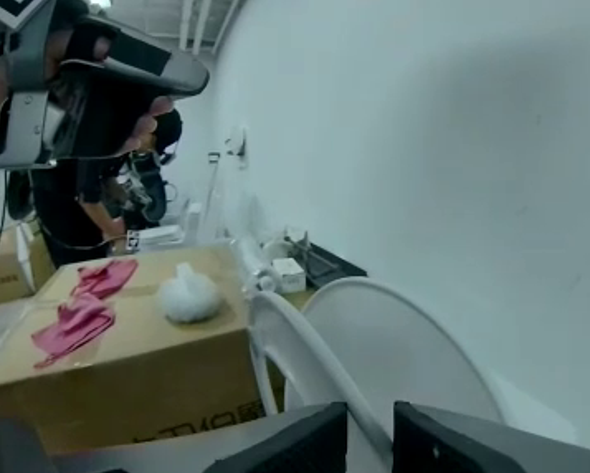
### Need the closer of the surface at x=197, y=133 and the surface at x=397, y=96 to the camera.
the surface at x=397, y=96

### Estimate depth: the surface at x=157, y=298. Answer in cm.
approx. 53.1cm

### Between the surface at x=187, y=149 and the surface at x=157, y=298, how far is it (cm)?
approx. 256.9cm

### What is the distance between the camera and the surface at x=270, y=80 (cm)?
approx. 113.8cm

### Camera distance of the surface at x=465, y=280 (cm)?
approx. 31.2cm

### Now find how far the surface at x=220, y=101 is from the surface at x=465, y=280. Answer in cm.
approx. 269.5cm

